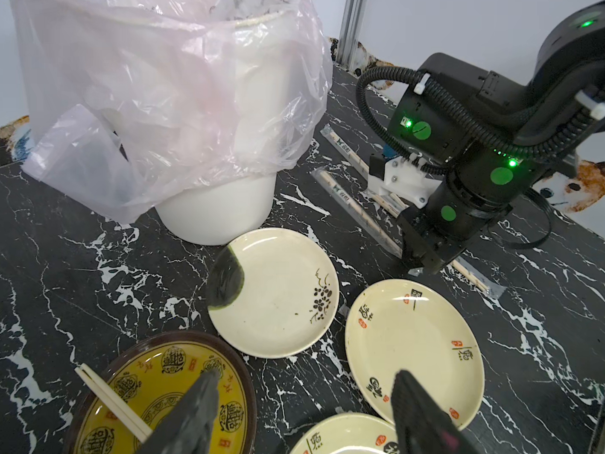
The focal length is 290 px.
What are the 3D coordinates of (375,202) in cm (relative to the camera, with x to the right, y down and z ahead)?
(11.5, -3.7, 44.8)

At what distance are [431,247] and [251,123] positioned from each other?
0.20 meters

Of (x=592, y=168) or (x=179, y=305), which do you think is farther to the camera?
(x=592, y=168)

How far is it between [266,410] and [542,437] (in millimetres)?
280

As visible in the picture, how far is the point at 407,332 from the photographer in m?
0.33

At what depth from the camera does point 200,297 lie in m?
0.33

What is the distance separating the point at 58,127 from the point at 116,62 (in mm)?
63

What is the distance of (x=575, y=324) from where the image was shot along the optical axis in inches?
14.33

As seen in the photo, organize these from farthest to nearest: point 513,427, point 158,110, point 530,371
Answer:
point 530,371, point 513,427, point 158,110

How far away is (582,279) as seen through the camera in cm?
40.7

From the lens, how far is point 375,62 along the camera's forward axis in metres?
0.71

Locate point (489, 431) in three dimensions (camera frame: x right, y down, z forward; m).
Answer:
(0.188, 0.191, 0.284)

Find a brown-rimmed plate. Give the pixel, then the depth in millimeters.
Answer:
[164, 355], 286 millimeters

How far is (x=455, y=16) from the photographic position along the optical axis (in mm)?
542

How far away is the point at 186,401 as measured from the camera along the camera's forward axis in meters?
0.07

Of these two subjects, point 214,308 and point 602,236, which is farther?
point 602,236

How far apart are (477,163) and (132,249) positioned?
1.235 feet

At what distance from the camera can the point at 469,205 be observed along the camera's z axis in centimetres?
23.8
